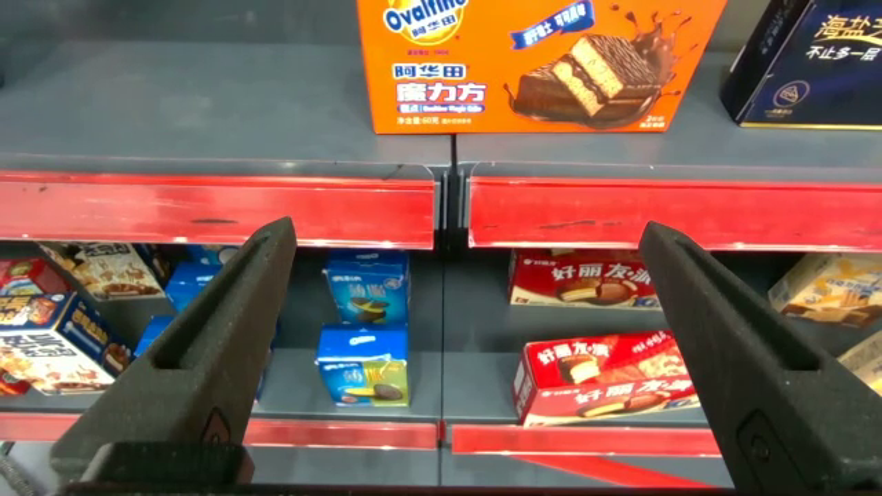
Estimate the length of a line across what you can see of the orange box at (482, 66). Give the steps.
Physical size ≈ 17.0 cm
Edge pixels: (365, 66), (695, 66)
Size in the image = 695 - 365 = 330 px
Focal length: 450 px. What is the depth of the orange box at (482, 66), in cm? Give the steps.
Distance = focal length × physical size / size in the image = 450 × 17.0 / 330 = 23.2 cm
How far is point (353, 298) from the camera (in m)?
0.546
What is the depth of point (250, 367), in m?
0.091
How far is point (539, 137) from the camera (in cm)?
26.3
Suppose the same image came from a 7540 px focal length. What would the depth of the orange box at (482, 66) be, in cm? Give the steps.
Distance = focal length × physical size / size in the image = 7540 × 17.0 / 330 = 388.4 cm
